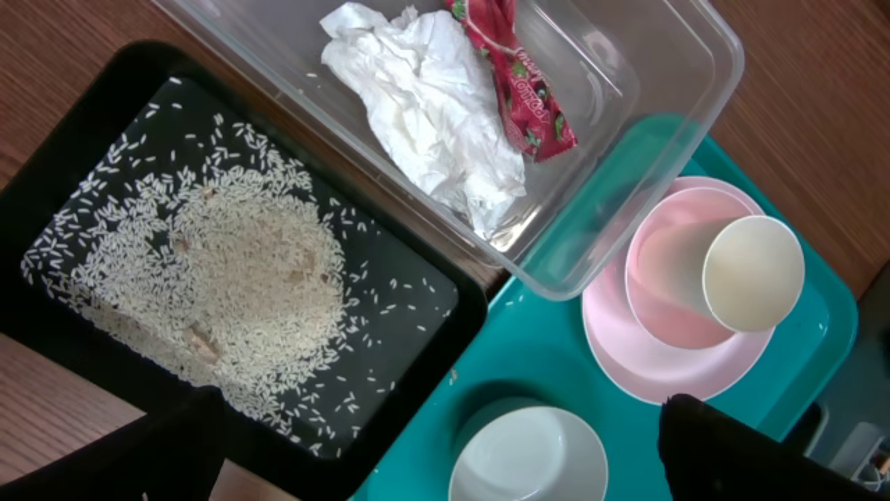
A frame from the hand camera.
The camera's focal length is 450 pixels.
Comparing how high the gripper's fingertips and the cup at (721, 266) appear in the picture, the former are lower.
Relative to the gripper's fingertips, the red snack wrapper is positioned 2 in right, 1 in up and 9 in forward.
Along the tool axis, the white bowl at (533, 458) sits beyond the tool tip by 7 in.
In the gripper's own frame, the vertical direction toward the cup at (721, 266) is down.
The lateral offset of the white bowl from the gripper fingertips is 3 in right.
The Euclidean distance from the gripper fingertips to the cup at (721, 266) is 11 in.
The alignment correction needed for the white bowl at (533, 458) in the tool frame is 3 in right and 9 in down.
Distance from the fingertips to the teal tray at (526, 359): 11 in.
